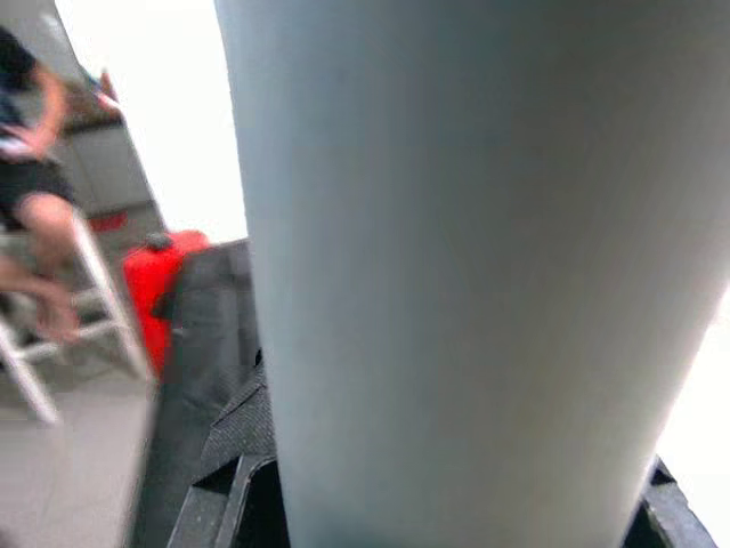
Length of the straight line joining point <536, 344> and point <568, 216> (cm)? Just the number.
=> 1.3
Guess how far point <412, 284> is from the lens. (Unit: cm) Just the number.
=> 4.3
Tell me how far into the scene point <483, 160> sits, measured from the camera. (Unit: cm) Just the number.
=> 3.8
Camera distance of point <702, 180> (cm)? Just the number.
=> 4.0
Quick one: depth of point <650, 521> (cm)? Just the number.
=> 6.2
